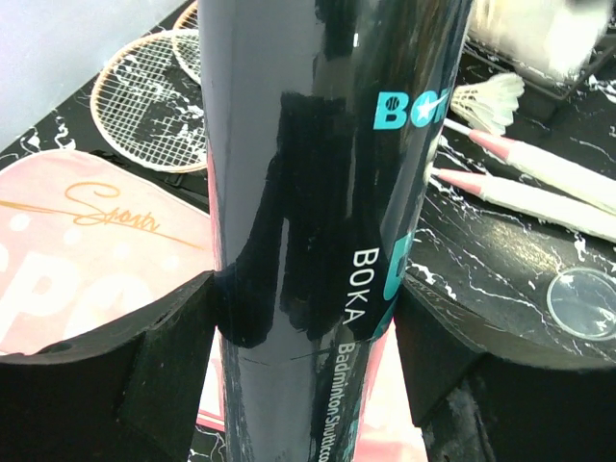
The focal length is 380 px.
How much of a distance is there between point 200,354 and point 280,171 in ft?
0.23

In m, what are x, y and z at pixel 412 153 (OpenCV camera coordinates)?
(0.025, -0.020, 0.092)

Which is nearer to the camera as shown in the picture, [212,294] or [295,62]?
[295,62]

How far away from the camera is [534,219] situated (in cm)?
37.4

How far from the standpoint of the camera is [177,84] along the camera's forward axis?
1.640 feet

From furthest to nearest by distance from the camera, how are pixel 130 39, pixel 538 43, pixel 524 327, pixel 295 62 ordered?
pixel 130 39 > pixel 538 43 > pixel 524 327 > pixel 295 62

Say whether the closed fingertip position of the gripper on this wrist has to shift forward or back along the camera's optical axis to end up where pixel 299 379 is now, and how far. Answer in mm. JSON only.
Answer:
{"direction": "back", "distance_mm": 26}

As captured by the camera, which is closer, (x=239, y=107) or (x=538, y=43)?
(x=239, y=107)

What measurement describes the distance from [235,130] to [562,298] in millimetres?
367

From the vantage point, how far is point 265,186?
93 millimetres

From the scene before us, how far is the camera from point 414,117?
3.41 inches

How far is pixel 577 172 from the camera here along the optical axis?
13.48 inches

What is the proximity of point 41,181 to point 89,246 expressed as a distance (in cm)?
11.8

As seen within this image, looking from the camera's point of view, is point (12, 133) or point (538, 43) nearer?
point (538, 43)

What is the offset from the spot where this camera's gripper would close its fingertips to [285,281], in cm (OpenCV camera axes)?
(-0.5, -0.6, -4.5)

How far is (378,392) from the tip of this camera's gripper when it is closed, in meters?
0.22

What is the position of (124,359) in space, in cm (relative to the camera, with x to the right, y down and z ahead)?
(-3.6, 2.5, 7.3)

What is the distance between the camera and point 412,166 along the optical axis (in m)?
0.10

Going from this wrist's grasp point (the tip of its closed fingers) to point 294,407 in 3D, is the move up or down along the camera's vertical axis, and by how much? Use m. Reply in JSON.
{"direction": "down", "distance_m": 0.041}

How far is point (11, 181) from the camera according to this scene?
0.46 m

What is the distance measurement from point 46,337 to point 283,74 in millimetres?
431

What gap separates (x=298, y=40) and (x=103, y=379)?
2.89 inches

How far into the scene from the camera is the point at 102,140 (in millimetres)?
491

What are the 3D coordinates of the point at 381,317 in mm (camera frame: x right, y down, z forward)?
(23, 27, 121)

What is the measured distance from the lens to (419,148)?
0.305ft

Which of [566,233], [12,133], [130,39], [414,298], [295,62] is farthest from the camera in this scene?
[130,39]

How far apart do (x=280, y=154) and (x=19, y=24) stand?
0.55 metres
